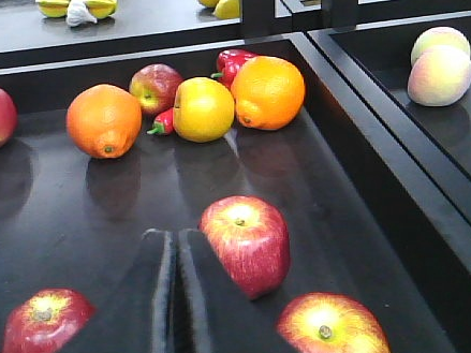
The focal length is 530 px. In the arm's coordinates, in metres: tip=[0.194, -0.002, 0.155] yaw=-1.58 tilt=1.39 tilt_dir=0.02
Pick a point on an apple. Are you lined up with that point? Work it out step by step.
Apple: pixel (332, 328)
Spot straight below the gripper: below the image
Gap right in the image ≈ 0.073 m
Gap up in the image ≈ 0.120 m
Image right, in the arm's axes = (cos(yaw), sin(yaw)) = (cos(-1.58), sin(-1.58)) = (-0.009, -1.000)
Image up, in the arm's axes = (-sin(yaw), cos(yaw)) = (1.000, -0.009)
Move = gap right * image right + gap up * image up = 0.073 * (-0.009, -1.000) + 0.120 * (1.000, -0.009) = (0.119, -0.074) m
Goal = tip + move = (0.194, -0.002) + (0.119, -0.074) = (0.313, -0.076) m
Length of the move = sqrt(0.119^2 + (-0.074)^2) = 0.140 m
Lined up (within 0.02 m)? 0.140 >= 0.02, so no
